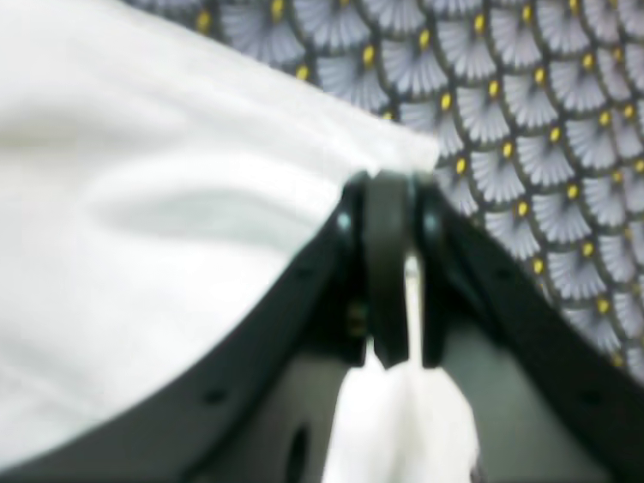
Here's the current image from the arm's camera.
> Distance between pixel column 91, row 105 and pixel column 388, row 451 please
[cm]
approx. 17.0 cm
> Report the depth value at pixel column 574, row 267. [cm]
approx. 20.9 cm
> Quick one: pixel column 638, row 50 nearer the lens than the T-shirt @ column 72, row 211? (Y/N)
N
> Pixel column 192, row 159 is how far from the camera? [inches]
approx. 6.9 in
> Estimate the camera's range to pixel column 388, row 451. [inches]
approx. 7.7 in
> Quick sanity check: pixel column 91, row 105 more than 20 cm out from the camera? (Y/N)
N
